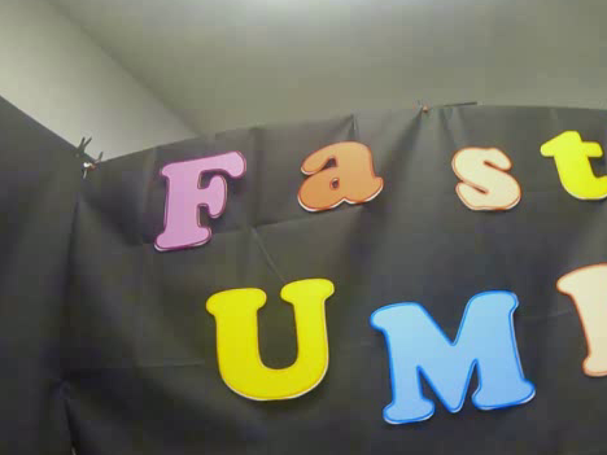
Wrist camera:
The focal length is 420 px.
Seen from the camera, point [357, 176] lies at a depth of 1.158 metres.
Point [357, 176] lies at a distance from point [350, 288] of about 0.364 metres.
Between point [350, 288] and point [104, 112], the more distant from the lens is point [104, 112].
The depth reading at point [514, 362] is 0.810 metres.
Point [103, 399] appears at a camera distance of 0.953 metres.
